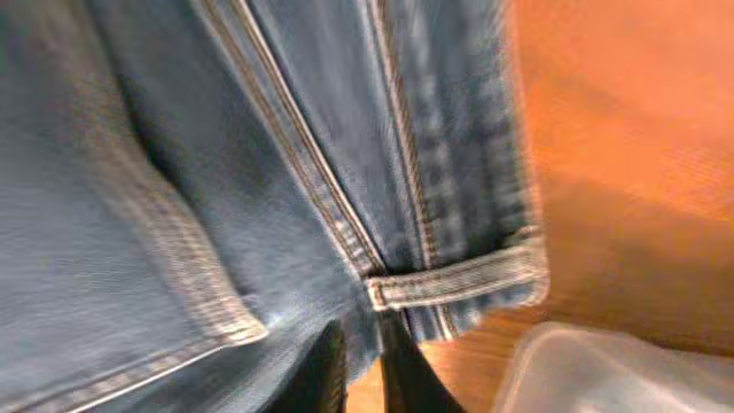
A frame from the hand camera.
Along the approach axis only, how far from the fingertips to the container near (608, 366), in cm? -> roughly 8.4 cm
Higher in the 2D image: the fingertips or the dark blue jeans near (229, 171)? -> the dark blue jeans near (229, 171)
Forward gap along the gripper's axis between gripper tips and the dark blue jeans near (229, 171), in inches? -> roughly 3.0 in
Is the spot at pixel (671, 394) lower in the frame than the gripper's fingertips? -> yes
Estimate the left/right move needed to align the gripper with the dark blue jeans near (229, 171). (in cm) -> 5.7 cm to the left
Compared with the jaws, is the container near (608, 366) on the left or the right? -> right
